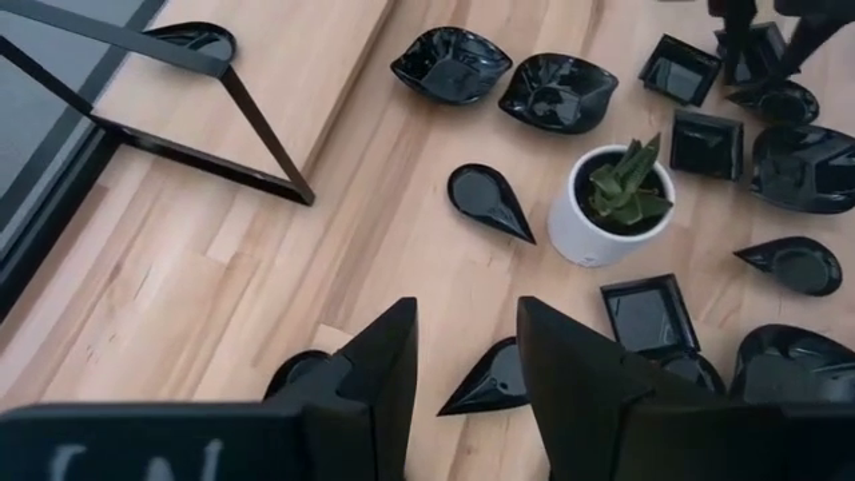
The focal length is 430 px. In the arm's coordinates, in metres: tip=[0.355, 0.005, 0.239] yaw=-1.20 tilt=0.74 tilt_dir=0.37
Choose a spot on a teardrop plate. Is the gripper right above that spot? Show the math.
Teardrop plate: at (488, 381)
Spot straight below the gripper: (446, 390)
Gap right in the picture ≈ 0.030 m
Gap up in the picture ≈ 0.005 m
Picture right, in the arm's axes = (cos(yaw), sin(yaw)) = (cos(-1.20), sin(-1.20)) = (0.362, -0.932)
Picture up, in the arm's axes = (-sin(yaw), cos(yaw)) = (0.932, 0.362)
Move = gap right × picture right + gap up × picture up = 0.030 × (0.362, -0.932) + 0.005 × (0.932, 0.362) = (0.016, -0.026) m
Target = tip + move = (0.355, 0.005) + (0.016, -0.026) = (0.371, -0.021) m
Length of the move = √(0.016² + (-0.026)²) = 0.031 m
Lined up (within 0.02 m)? 0.031 ≥ 0.02, so no
